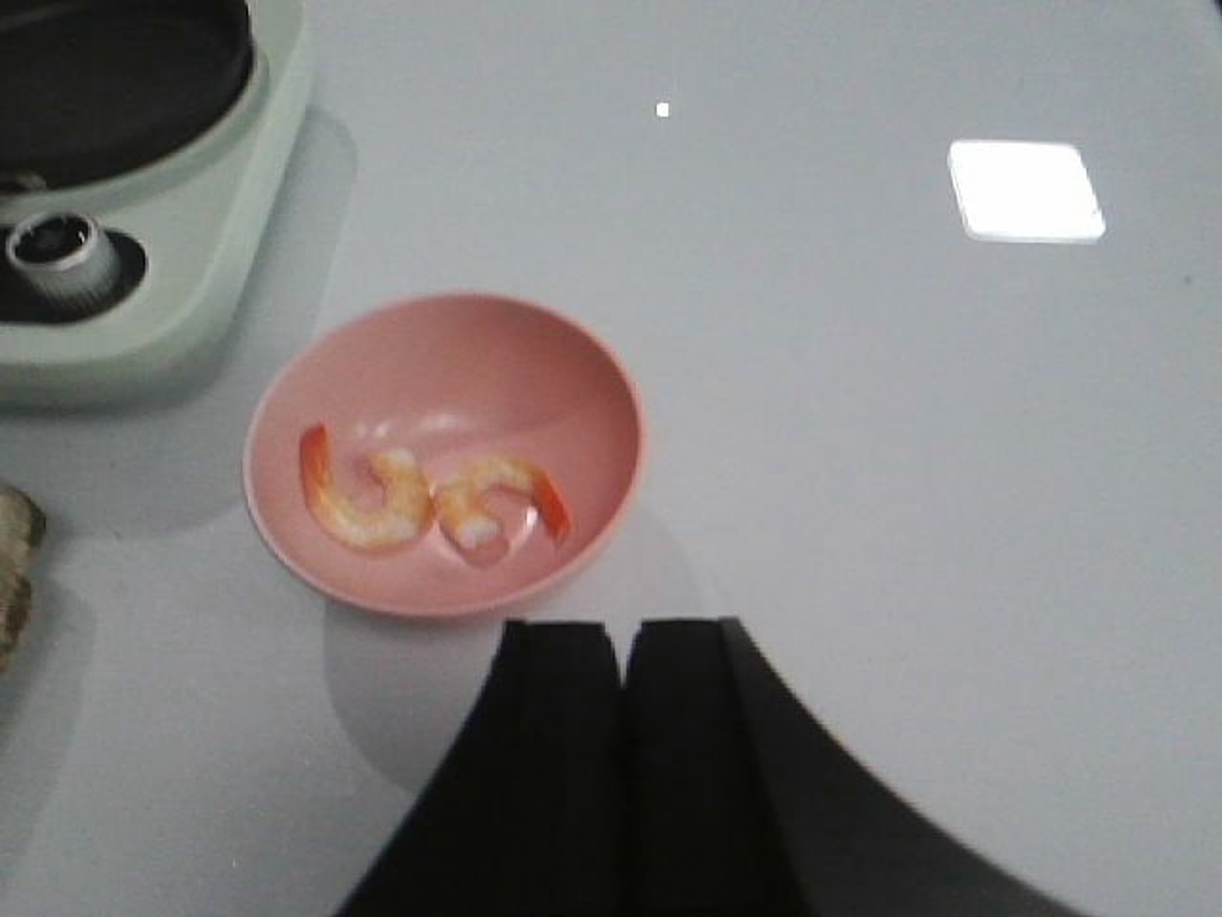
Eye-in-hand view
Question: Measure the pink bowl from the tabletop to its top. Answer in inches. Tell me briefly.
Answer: As it sits, the pink bowl is 2.2 in tall.

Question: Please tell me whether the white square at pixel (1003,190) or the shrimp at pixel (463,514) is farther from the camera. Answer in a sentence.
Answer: Ranking the white square at pixel (1003,190) and the shrimp at pixel (463,514) by depth, the farther comes out as the white square.

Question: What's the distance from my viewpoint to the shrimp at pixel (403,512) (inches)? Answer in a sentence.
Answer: The shrimp at pixel (403,512) has a depth from the camera of 13.8 in.

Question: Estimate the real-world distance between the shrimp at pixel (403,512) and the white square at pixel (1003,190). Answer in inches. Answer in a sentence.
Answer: As the crow flies, the shrimp at pixel (403,512) to the white square at pixel (1003,190) is 13.5 in.

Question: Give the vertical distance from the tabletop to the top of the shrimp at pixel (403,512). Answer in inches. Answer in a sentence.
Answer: Measured up from the tabletop, the highest point of the shrimp at pixel (403,512) is at 1.4 in.

